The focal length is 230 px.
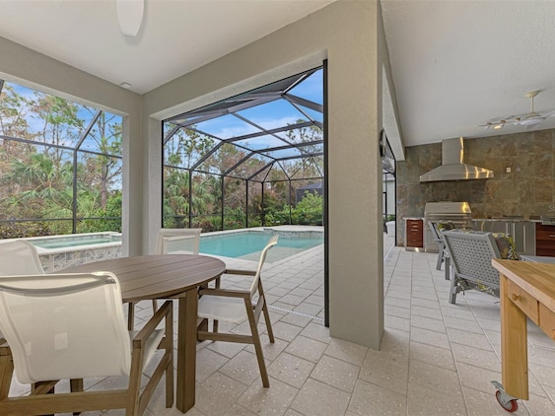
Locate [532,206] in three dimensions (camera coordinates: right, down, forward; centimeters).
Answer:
(558, -4, 532)

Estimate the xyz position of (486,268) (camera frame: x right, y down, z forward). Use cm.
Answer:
(201, 58, 232)

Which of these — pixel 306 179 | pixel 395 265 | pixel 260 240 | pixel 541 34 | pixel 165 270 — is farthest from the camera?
pixel 306 179

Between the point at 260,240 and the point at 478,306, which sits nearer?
the point at 478,306

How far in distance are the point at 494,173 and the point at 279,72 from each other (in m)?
6.05

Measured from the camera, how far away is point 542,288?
2.80ft

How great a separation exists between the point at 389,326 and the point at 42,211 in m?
7.82

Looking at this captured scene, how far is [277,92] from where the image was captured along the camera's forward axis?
3.39 meters

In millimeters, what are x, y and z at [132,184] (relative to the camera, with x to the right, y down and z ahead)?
(-2108, -339, 3245)

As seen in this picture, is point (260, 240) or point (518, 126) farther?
point (260, 240)

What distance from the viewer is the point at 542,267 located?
1.12 m

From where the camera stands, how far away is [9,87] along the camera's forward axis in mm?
5060

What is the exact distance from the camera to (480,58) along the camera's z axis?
9.13 feet

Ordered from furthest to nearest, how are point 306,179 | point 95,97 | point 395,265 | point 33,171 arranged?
point 306,179
point 33,171
point 395,265
point 95,97

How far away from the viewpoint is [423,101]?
3941 millimetres

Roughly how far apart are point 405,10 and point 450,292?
9.61 ft

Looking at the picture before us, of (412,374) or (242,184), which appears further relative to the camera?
(242,184)

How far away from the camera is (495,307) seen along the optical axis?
2552 millimetres

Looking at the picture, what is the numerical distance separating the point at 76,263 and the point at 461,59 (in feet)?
21.1

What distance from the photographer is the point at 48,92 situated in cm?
256

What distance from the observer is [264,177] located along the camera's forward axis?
10.4 metres

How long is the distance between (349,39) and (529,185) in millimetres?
6141

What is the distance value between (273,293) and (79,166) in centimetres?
655
